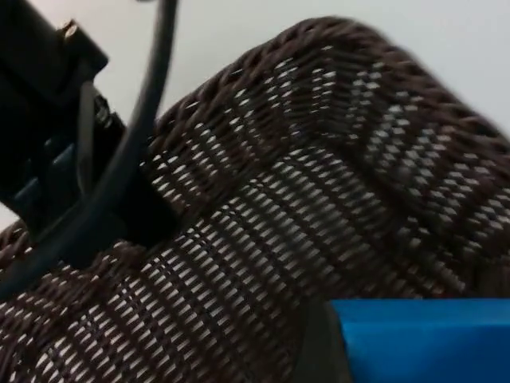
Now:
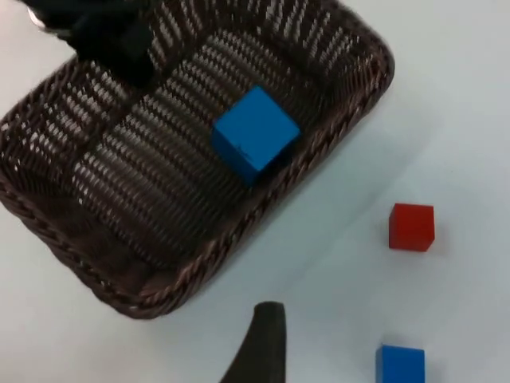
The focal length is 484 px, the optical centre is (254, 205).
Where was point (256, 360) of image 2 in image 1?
on the gripper
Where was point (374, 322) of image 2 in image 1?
out of view
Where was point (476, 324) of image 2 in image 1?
out of view
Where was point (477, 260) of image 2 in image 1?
out of view
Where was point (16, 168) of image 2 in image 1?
out of view
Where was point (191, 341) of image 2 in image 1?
out of view
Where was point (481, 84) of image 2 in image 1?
out of view
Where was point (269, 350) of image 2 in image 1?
on the gripper
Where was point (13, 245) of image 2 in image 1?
out of view
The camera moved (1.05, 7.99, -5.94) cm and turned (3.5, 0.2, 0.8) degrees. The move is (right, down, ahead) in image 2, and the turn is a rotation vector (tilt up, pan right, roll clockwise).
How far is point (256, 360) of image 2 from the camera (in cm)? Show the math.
Same point in image 1: it moves with the camera, so can't triangulate
Depth ≈ 8.8 cm
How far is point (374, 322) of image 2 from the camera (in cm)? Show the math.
Same point in image 1: out of view, so can't triangulate
Depth ≈ 37.2 cm
